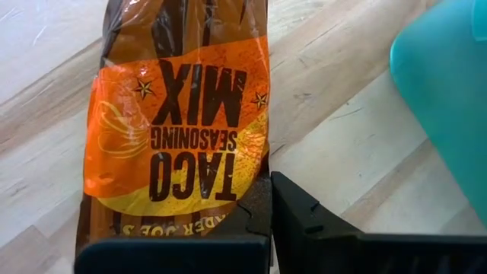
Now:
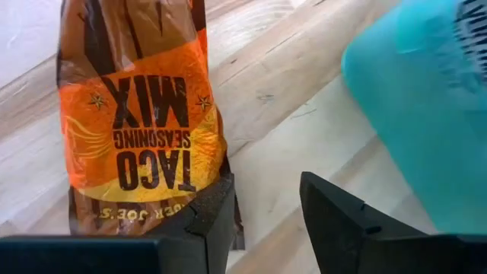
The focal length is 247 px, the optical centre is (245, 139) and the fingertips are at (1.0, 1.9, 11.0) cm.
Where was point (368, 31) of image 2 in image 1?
[425, 17]
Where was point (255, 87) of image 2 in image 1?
[292, 84]
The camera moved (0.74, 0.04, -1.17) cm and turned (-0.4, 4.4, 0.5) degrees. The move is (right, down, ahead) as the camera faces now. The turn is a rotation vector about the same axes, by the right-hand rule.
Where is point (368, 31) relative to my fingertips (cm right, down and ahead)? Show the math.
In image 1: (425, 17)
Lens distortion: small
Corrected for the turn = (425, 17) rotated by (0.4, -4.4, -0.5) degrees = (397, 20)
Shift in x = 397 - 368 = 29 px
Pixels from centre = 397 - 245 = 152 px
Depth = (focal length · move right - pixels from centre · move ahead) / shift = (247 · 0.74 - 152 · (-1.17)) / 29 = (182.78 - (-177.84)) / 29 = 360.62 / 29 = 12.4 cm
Right of the camera = (x - centre x) · depth / focal length = (368 - 245) · 12.4 / 247 = 6.2 cm
Down from the camera = (y - centre y) · depth / focal length = (31 - 139) · 12.4 / 247 = -5.4 cm
Offset = (right, down, depth) - fingertips = (6.2, -5.4, 12.4) - (1.0, 1.9, 11.0) = (5.2, -7.3, 1.4) cm
Would closing now pinch that exact spot? no
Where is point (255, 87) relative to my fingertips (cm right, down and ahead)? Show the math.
In image 1: (292, 84)
Lens distortion: small
Corrected for the turn = (292, 84) rotated by (0.4, -4.4, -0.5) degrees = (272, 83)
Shift in x = 272 - 255 = 17 px
Pixels from centre = 272 - 245 = 27 px
Depth = (focal length · move right - pixels from centre · move ahead) / shift = (247 · 0.74 - 27 · (-1.17)) / 17 = (182.78 - (-31.59)) / 17 = 214.37 / 17 = 12.6 cm
Right of the camera = (x - centre x) · depth / focal length = (255 - 245) · 12.6 / 247 = 0.5 cm
Down from the camera = (y - centre y) · depth / focal length = (87 - 139) · 12.6 / 247 = -2.7 cm
Offset = (right, down, depth) - fingertips = (0.5, -2.7, 12.6) - (1.0, 1.9, 11.0) = (-0.5, -4.6, 1.6) cm
Would closing now pinch that exact spot? no
